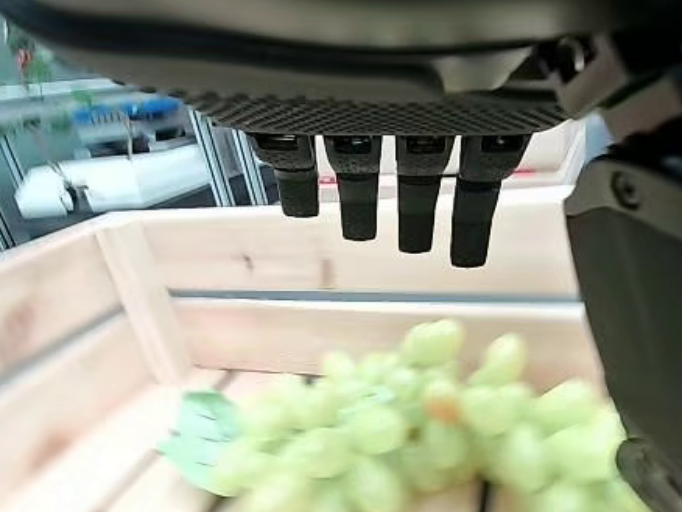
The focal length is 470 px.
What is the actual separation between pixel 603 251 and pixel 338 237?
238 millimetres

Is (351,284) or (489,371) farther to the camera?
(351,284)

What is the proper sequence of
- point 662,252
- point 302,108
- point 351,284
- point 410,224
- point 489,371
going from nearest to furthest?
point 662,252, point 302,108, point 410,224, point 489,371, point 351,284

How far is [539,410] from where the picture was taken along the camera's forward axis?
0.658ft

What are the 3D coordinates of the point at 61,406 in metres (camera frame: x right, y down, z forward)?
(-0.183, 0.100, 0.322)

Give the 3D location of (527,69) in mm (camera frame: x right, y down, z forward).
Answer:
(25, -25, 62)

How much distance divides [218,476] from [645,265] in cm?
22.3

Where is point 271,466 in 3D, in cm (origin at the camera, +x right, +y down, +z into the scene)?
(-3.1, 9.5, 21.2)

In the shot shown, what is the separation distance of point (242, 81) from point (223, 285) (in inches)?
11.93

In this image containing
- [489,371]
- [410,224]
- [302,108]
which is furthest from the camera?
[489,371]

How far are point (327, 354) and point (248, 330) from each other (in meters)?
0.065

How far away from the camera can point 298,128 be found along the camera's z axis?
3.43 inches

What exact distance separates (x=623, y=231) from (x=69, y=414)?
0.360m

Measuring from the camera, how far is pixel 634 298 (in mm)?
62

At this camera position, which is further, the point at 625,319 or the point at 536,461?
the point at 536,461

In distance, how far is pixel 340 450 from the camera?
20.3cm

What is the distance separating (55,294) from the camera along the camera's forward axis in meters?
0.328

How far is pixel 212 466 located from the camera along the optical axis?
0.258 meters

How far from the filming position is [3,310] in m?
0.301

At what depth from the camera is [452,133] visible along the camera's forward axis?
9.5 cm

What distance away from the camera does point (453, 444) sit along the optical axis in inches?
8.03

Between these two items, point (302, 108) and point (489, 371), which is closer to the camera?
point (302, 108)

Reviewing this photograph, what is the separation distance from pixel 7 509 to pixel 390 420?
0.244 metres
